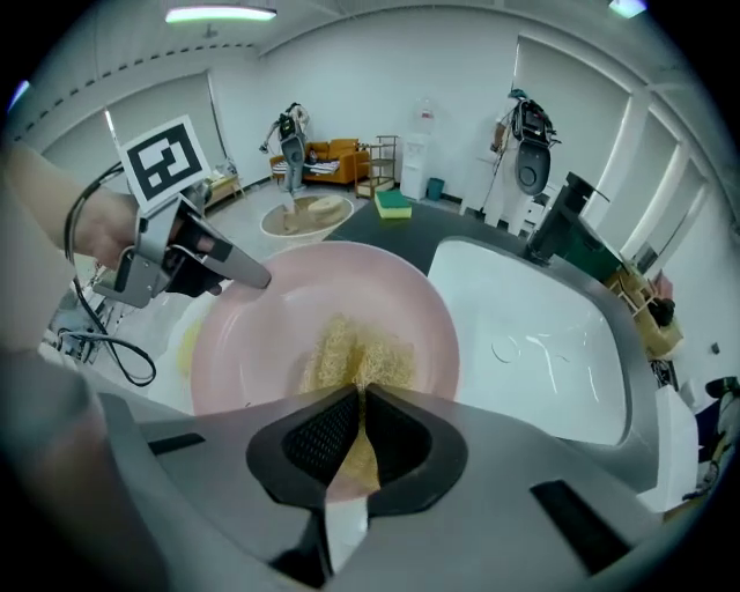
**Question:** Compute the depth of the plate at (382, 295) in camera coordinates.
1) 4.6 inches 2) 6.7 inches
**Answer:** 2

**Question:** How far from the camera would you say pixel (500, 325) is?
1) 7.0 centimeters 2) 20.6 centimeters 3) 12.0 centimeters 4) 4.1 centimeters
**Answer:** 2

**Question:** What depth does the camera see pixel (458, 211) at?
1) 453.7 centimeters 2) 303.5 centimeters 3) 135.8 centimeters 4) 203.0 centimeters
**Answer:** 4

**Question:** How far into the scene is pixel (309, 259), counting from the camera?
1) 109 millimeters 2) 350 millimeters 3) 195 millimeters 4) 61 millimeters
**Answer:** 3

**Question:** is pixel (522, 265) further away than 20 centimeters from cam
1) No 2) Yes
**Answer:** 2

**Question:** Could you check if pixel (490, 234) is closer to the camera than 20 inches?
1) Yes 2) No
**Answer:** 1

